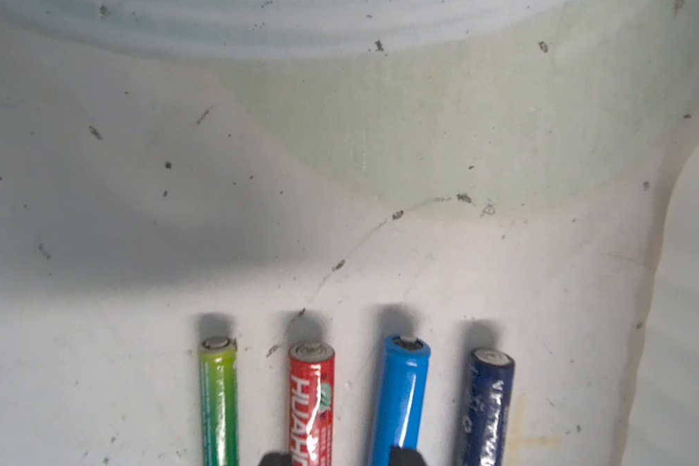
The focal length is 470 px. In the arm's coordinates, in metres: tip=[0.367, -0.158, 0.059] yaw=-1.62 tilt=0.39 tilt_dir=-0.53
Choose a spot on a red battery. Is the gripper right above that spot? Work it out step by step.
Red battery: pixel (310, 355)
Going straight down, the gripper lands at: (318, 364)
Gap right in the picture ≈ -0.002 m
Gap up in the picture ≈ 0.001 m
Picture right, in the arm's axes = (cos(yaw), sin(yaw)) = (cos(-1.62), sin(-1.62)) = (-0.049, -0.999)
Picture up, in the arm's axes = (-sin(yaw), cos(yaw)) = (0.999, -0.049)
Move = gap right · picture right + gap up · picture up = -0.002 · (-0.049, -0.999) + 0.001 · (0.999, -0.049) = (0.001, 0.002) m
Target = tip + move = (0.367, -0.158) + (0.001, 0.002) = (0.368, -0.156) m
Length of the move = √(0.001² + 0.002²) = 0.002 m
Lined up (within 0.02 m)? 0.002 < 0.02, so yes
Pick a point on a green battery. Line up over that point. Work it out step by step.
Green battery: pixel (217, 351)
Going straight down, the gripper lands at: (318, 364)
Gap right in the picture ≈ -0.027 m
Gap up in the picture ≈ 0.004 m
Picture right, in the arm's axes = (cos(yaw), sin(yaw)) = (cos(-1.62), sin(-1.62)) = (-0.049, -0.999)
Picture up, in the arm's axes = (-sin(yaw), cos(yaw)) = (0.999, -0.049)
Move = gap right · picture right + gap up · picture up = -0.027 · (-0.049, -0.999) + 0.004 · (0.999, -0.049) = (0.005, 0.027) m
Target = tip + move = (0.367, -0.158) + (0.005, 0.027) = (0.372, -0.131) m
Length of the move = √(0.005² + 0.027²) = 0.027 m
Lined up before the move (within 0.02 m)? 0.027 ≥ 0.02, so no
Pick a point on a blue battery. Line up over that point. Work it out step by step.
Blue battery: pixel (403, 348)
Going straight down, the gripper lands at: (318, 364)
Gap right in the picture ≈ 0.025 m
Gap up in the picture ≈ 0.001 m
Picture right, in the arm's axes = (cos(yaw), sin(yaw)) = (cos(-1.62), sin(-1.62)) = (-0.049, -0.999)
Picture up, in the arm's axes = (-sin(yaw), cos(yaw)) = (0.999, -0.049)
Move = gap right · picture right + gap up · picture up = 0.025 · (-0.049, -0.999) + 0.001 · (0.999, -0.049) = (0.000, -0.025) m
Target = tip + move = (0.367, -0.158) + (0.000, -0.025) = (0.367, -0.183) m
Length of the move = √(0.000² + (-0.025)²) = 0.025 m
Lined up before the move (within 0.02 m)? 0.025 ≥ 0.02, so no
